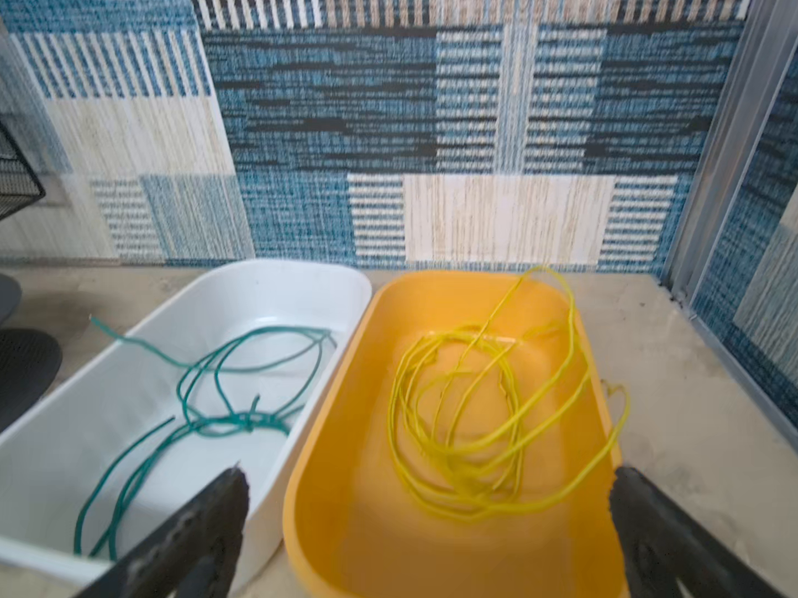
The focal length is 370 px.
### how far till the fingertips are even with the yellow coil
10.6 centimeters

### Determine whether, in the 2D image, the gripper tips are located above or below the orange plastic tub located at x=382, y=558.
Above

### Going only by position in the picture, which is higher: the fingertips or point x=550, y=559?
The fingertips

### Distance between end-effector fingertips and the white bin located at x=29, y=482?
25.5 centimeters

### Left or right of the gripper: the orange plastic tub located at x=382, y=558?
Left

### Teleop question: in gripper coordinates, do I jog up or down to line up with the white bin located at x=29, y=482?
Down

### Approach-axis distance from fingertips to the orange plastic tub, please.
6.1 centimeters

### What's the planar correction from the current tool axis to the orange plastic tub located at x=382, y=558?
2.5 centimeters left and 13.8 centimeters down

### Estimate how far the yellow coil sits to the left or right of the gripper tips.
3.6 centimeters right

